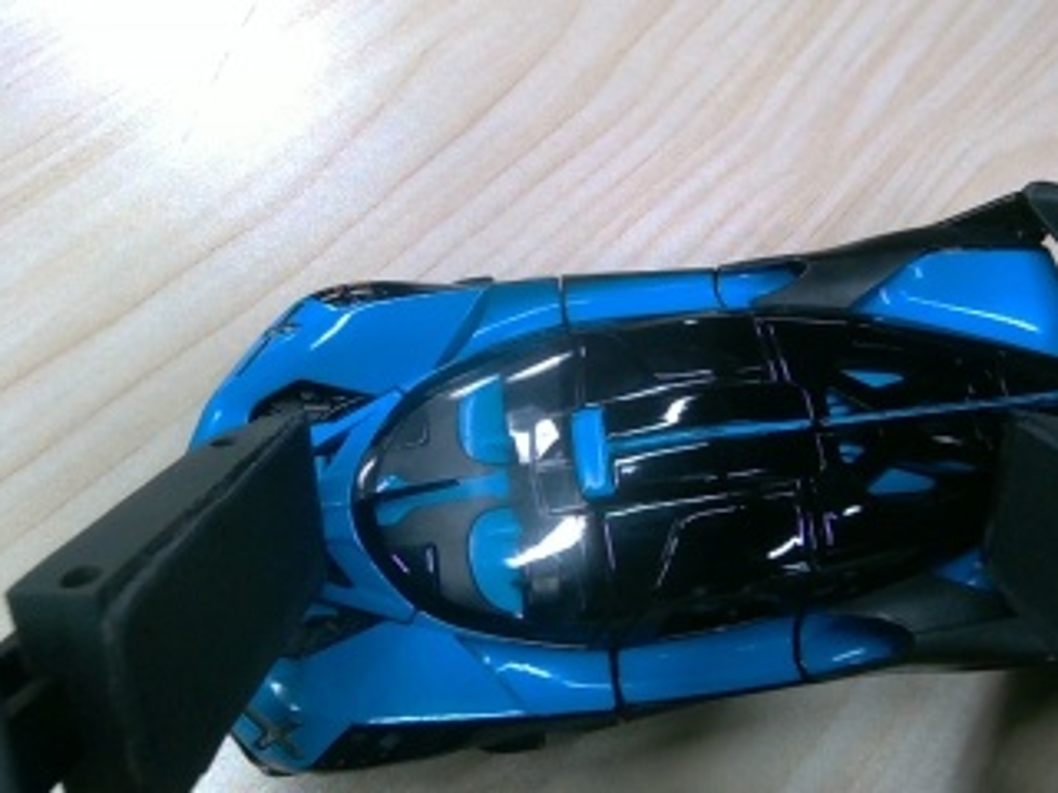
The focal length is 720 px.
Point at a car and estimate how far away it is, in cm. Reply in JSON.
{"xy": [656, 464], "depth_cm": 9.5}
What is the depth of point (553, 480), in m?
0.097
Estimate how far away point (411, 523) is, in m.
0.098
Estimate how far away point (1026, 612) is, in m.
0.079
